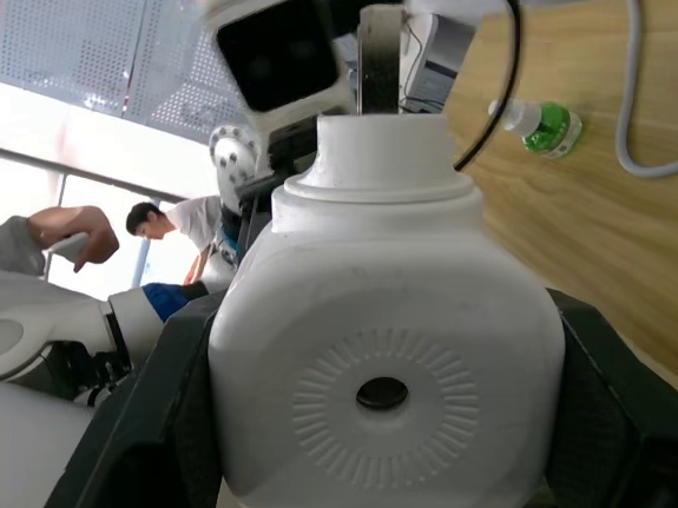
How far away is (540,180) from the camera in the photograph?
466 millimetres

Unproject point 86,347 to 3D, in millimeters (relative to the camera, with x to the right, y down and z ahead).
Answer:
(-161, 60, 290)

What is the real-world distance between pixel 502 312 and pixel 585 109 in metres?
0.440

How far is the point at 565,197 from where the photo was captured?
1.411ft

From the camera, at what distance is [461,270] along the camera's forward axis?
67mm

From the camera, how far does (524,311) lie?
6.9 centimetres

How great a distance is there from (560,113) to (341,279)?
1.423 feet

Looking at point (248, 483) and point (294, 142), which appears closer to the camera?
point (248, 483)

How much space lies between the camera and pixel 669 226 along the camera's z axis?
33.0 centimetres

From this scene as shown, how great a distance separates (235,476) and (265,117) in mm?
140

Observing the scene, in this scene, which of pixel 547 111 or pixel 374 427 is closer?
pixel 374 427

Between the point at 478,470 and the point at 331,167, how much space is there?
56mm

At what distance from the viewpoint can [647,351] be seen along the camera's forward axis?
32.2cm

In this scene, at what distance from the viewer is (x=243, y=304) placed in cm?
6.8

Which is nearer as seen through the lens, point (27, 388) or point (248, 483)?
point (248, 483)

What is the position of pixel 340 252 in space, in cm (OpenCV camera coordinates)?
(0.0, 0.0, 6.7)

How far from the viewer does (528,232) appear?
18.34 inches

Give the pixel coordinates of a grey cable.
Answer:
(629, 107)
